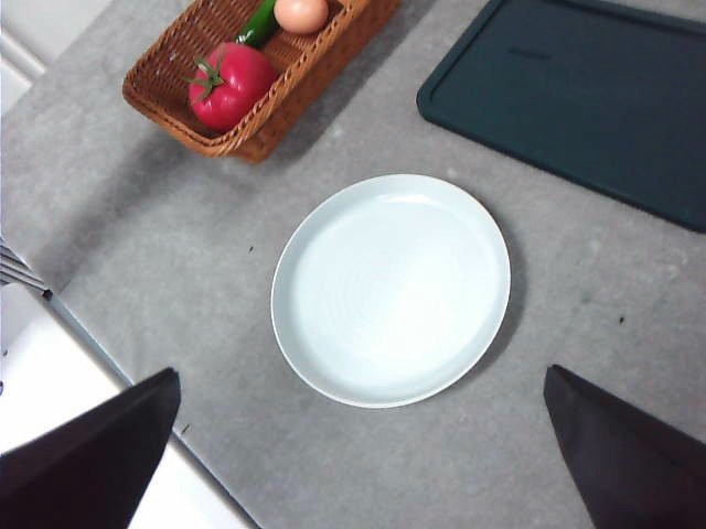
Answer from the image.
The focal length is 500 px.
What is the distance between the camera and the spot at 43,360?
Somewhere near 47 centimetres.
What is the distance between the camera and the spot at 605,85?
Somewhere near 39 centimetres.
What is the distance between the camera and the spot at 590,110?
Somewhere near 39 centimetres.
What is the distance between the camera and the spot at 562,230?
Somewhere near 36 centimetres.
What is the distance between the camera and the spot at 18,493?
Somewhere near 7 centimetres.
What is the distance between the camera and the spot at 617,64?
Somewhere near 40 centimetres.
